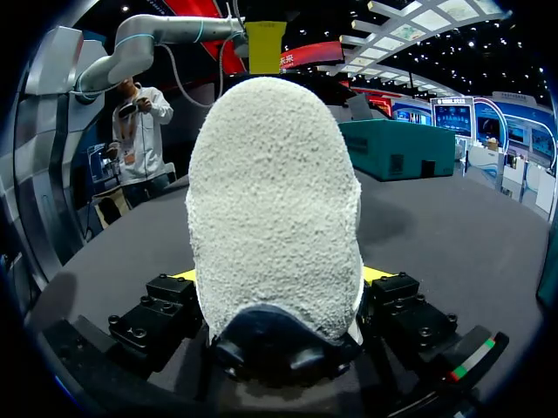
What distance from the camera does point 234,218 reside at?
0.062 metres

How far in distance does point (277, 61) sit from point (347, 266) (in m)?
0.125

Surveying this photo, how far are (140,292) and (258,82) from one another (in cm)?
19.5

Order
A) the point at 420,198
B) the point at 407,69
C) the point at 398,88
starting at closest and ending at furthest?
the point at 420,198
the point at 407,69
the point at 398,88

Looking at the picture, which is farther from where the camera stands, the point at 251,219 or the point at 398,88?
the point at 398,88

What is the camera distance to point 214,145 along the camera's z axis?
0.208 feet

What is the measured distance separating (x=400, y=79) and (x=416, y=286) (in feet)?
23.411

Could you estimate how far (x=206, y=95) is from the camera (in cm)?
223.5

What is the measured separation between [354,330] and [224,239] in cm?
7.0

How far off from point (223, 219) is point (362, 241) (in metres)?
0.166

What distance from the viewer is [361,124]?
436mm

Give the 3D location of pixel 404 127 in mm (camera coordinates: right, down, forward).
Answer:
(274, -165, 330)

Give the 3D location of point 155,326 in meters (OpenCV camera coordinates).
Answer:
(-0.045, 0.045, 0.042)

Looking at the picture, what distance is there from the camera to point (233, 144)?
63 mm

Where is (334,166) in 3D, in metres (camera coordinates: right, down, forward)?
(0.018, -0.012, 0.064)

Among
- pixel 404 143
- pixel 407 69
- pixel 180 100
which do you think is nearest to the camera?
pixel 404 143

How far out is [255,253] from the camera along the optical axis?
59mm

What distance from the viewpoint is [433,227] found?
0.180m

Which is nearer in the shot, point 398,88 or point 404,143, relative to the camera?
point 404,143

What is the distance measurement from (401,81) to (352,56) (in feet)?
6.750

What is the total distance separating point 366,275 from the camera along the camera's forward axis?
0.087 metres

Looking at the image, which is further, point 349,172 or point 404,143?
point 404,143

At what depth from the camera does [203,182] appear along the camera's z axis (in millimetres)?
64
